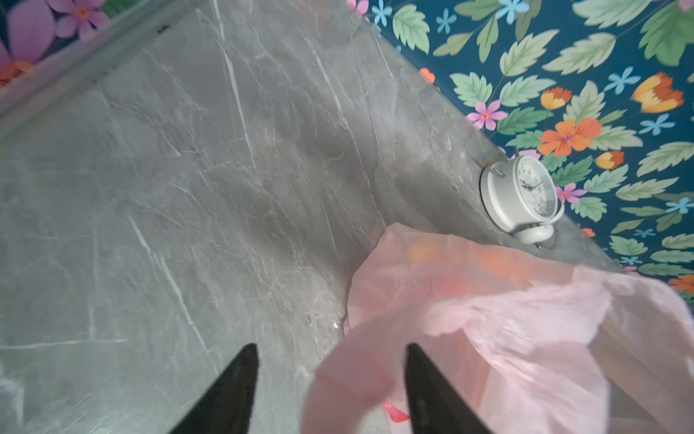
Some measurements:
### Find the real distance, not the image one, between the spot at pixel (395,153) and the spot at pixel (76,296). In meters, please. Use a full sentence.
Taking depth into account, the spot at pixel (395,153) and the spot at pixel (76,296) are 0.354 meters apart.

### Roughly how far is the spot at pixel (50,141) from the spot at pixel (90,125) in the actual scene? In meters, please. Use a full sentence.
Measured point to point, the spot at pixel (50,141) and the spot at pixel (90,125) are 0.029 meters apart.

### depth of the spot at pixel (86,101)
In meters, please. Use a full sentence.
The camera sees the spot at pixel (86,101) at a depth of 0.212 meters.

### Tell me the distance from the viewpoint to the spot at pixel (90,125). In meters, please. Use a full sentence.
The camera depth at the spot at pixel (90,125) is 0.209 meters.

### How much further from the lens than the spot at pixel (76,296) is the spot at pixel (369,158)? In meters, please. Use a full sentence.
The front-to-back separation from the spot at pixel (76,296) back to the spot at pixel (369,158) is 0.146 meters.

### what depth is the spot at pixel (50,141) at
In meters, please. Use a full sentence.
From the look of it, the spot at pixel (50,141) is 0.195 meters from the camera.

